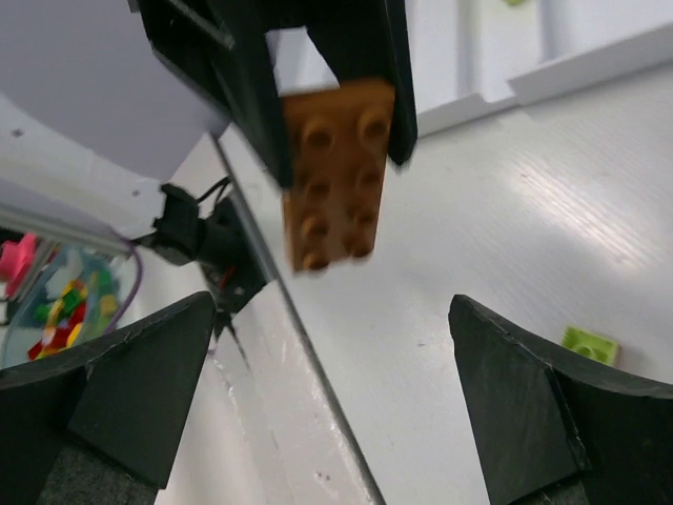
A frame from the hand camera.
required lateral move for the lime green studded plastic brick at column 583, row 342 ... right
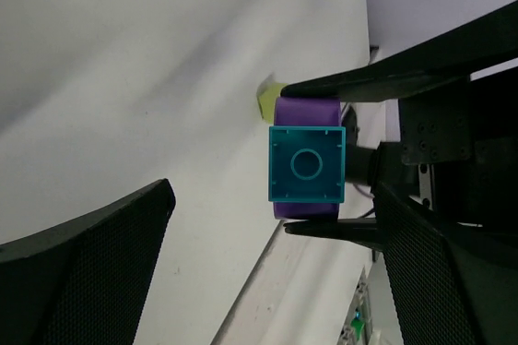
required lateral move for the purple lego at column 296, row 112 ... right
